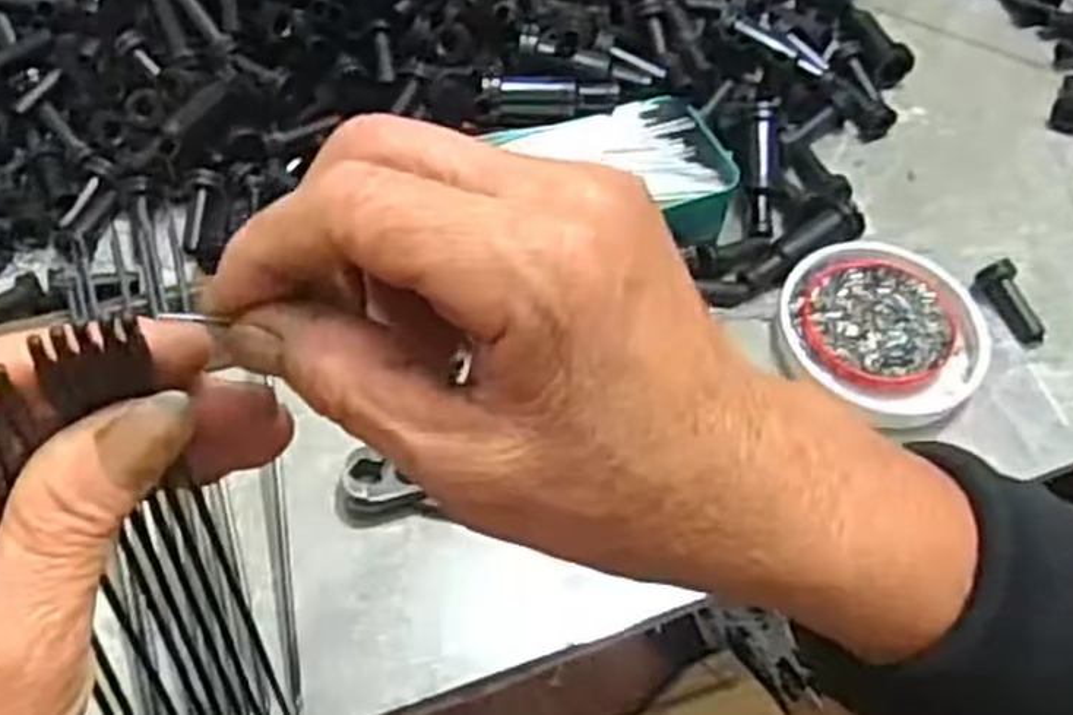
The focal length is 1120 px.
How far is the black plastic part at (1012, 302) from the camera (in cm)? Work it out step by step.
Edge pixels: (985, 266), (1042, 343)
Physical size ≈ 4.3 cm
Size in the image = √((1042 − 985)² + (343 − 266)²) = 96 px
Depth = focal length × physical size ÷ size in the image = 1120 × 4.3 ÷ 96 = 50.2 cm
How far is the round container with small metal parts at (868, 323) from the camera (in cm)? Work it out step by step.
Edge pixels: (789, 273), (978, 389)
Physical size ≈ 9.8 cm
Size in the image = √((978 − 789)² + (389 − 273)²) = 222 px
Depth = focal length × physical size ÷ size in the image = 1120 × 9.8 ÷ 222 = 49.4 cm
